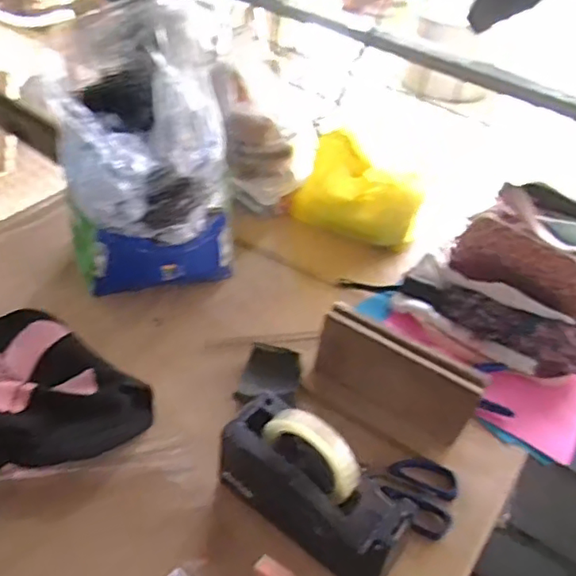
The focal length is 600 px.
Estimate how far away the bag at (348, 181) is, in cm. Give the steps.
Opposite edges: (300, 186), (412, 239)
Physical size: about 19.2 cm
Apparent size = sqrt((412 - 300)^2 + (239 - 186)^2) = 124 px
Distance from the camera = focal length * physical size / apparent size = 600 * 19.2 / 124 = 92.9 cm
